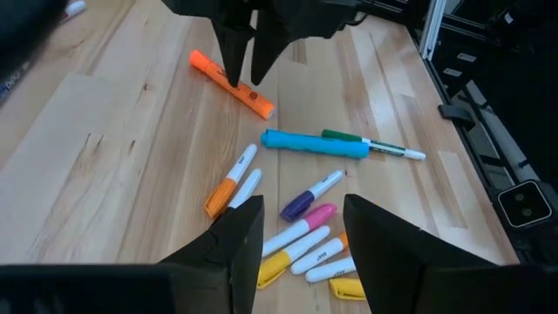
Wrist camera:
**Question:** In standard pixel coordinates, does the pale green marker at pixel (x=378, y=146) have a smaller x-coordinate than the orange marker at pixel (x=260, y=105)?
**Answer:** no

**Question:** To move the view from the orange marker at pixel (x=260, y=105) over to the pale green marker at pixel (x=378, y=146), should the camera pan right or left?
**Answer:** right

